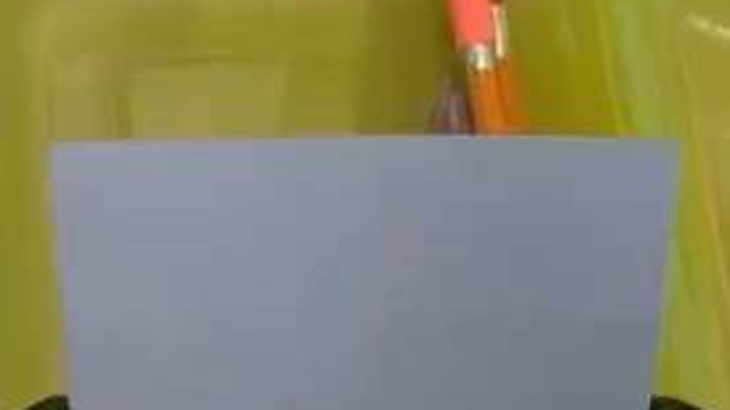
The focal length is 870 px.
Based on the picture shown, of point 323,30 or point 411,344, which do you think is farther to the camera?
point 323,30

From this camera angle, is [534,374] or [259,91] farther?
[259,91]

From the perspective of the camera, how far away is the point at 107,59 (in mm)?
225

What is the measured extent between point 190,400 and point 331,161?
35mm

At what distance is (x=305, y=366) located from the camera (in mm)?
109

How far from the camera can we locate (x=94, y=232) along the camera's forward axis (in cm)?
10.6

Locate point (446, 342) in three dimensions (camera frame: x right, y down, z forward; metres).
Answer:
(0.010, 0.018, 0.110)

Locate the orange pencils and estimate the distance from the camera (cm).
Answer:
(478,51), 22.7 cm

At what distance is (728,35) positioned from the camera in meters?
0.250

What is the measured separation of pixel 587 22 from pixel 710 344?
0.294 ft

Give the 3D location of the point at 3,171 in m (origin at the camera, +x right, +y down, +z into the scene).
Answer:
(-0.091, -0.008, 0.212)

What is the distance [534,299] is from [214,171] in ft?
0.142

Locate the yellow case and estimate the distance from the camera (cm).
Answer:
[43,38], 22.5 cm

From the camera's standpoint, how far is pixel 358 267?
0.108m

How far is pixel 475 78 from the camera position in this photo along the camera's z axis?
0.742ft

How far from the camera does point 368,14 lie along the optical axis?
23.7 centimetres

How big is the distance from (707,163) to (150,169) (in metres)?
0.178

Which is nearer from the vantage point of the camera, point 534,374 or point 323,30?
point 534,374

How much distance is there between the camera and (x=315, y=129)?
226mm
